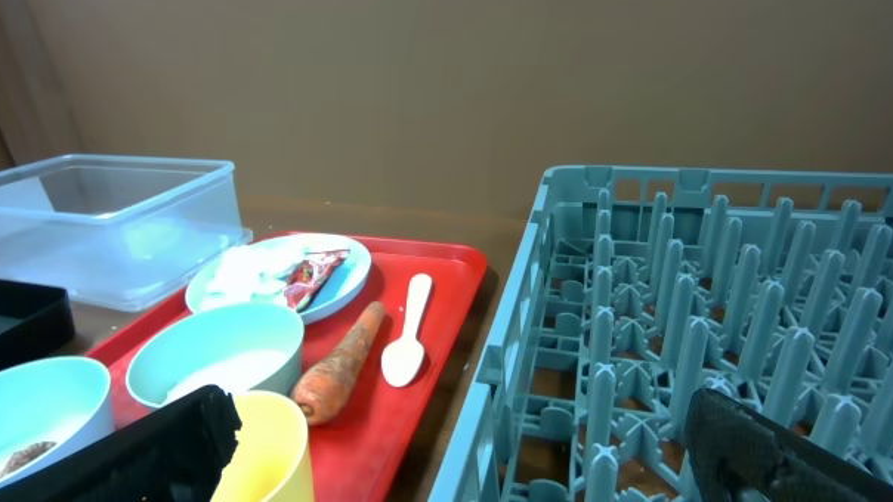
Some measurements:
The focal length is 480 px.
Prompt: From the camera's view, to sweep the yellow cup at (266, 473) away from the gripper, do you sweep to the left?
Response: yes

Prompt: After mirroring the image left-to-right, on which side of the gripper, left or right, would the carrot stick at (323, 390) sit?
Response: right

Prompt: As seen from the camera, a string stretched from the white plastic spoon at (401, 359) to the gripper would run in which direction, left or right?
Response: right

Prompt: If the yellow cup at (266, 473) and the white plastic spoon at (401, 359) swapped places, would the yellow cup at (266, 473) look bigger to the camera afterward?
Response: no

